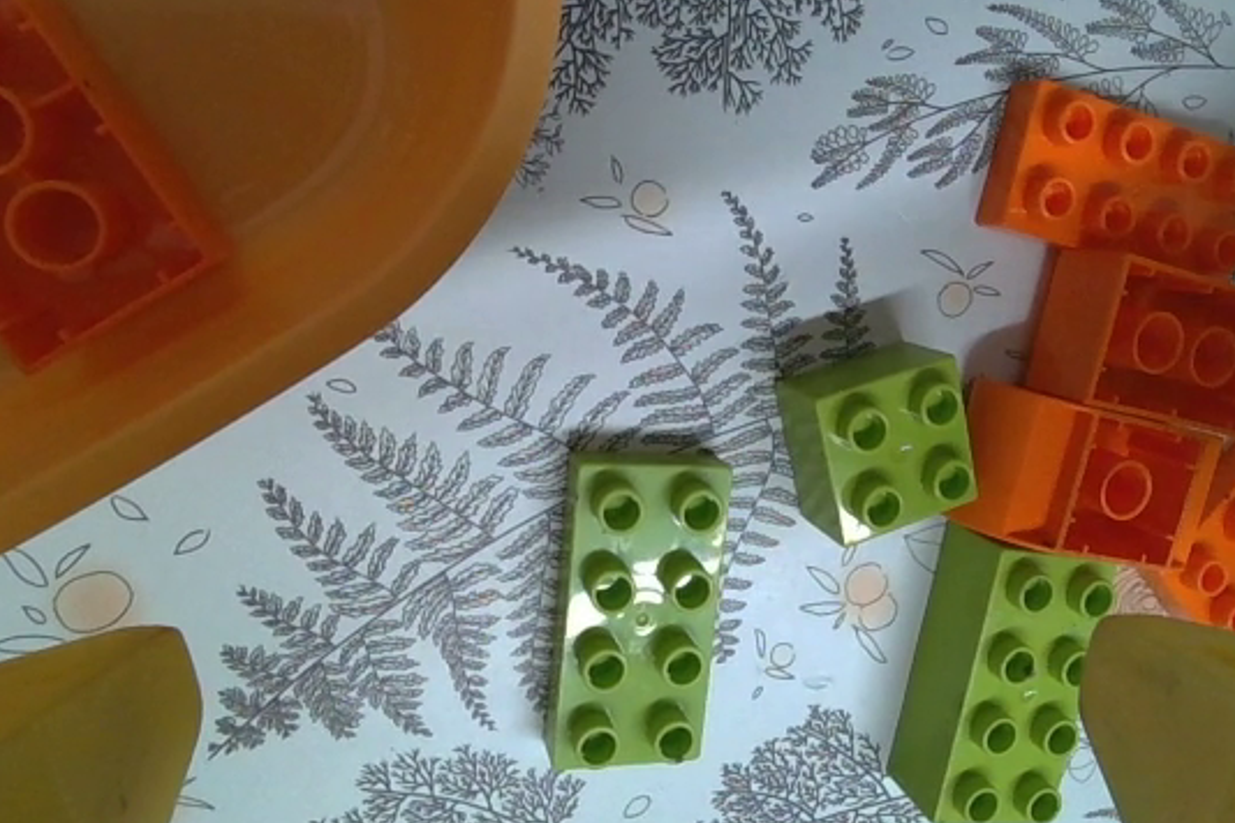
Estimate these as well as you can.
- Would a 60 mm slot accommodate the long green brick located at <639, 611> widthwise? Return a boolean.
- true
- I'm curious how long the long green brick located at <639, 611> is.
- 65 mm
- Who's closer to the camera, the orange lego or the square green brick located at <877, 442>?
- the orange lego
- In this picture, how far from the camera is the long green brick located at <639, 611>?
- 178 mm
